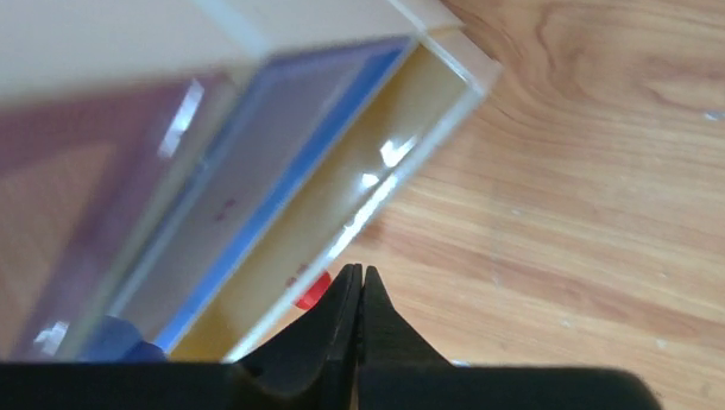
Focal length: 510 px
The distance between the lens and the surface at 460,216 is 9 inches.
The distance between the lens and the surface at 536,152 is 8 inches.
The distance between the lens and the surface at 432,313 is 10 inches.
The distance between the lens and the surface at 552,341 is 9 inches.
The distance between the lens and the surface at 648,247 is 8 inches.
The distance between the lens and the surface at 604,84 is 7 inches.
